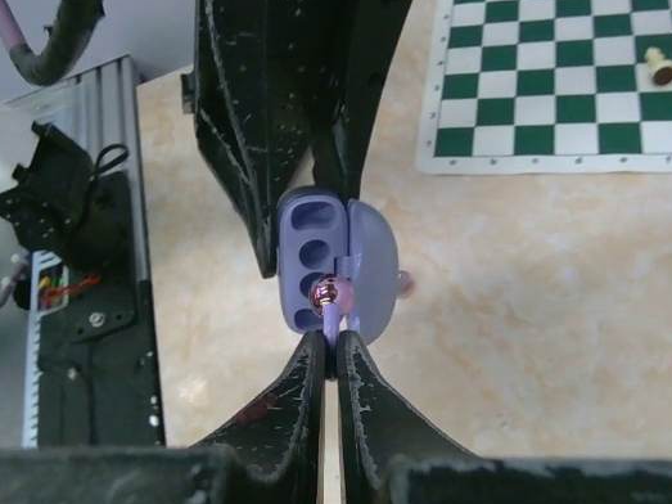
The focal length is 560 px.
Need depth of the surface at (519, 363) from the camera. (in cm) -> About 42.1cm
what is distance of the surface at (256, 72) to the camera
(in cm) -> About 20.8cm
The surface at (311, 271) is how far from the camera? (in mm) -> About 226mm
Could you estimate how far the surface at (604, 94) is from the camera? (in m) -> About 0.526m
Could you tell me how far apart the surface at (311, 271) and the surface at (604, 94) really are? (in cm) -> About 43.1cm
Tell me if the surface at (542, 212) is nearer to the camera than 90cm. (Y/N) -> Y
